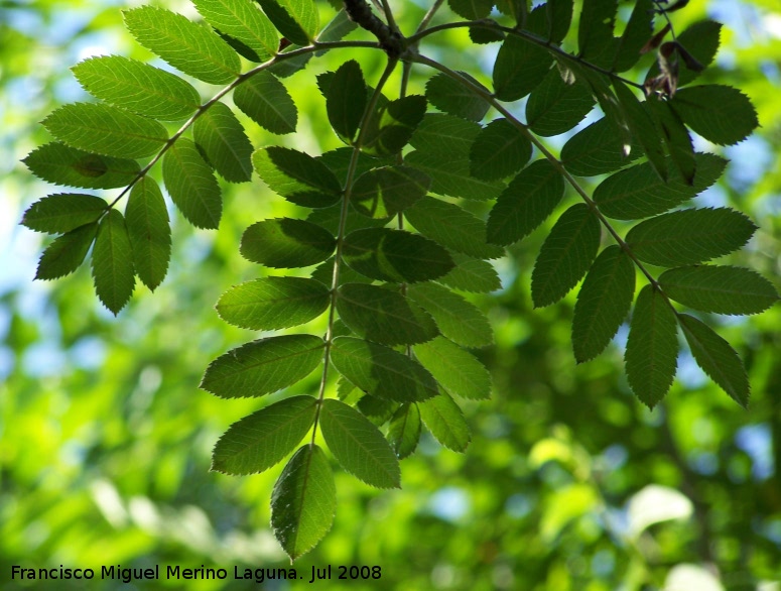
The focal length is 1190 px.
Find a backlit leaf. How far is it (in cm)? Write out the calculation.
Pixel: (263, 366)
Opposite edges: (200, 386), (324, 345)
Size in the image = √((324 - 200)² + (386 - 345)²) = 131 px
Physical size ≈ 4.8 cm
Depth = focal length · physical size / size in the image = 1190 · 4.8 / 131 = 43.6 cm
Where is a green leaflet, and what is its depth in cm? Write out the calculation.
Pixel: (689, 236)
Opposite edges: (629, 245), (756, 226)
Size in the image = √((756 - 629)² + (245 - 226)²) = 128 px
Physical size ≈ 4.8 cm
Depth = focal length · physical size / size in the image = 1190 · 4.8 / 128 = 44.6 cm
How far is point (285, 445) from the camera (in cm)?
44.1
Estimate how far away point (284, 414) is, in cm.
44.2
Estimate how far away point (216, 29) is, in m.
0.439
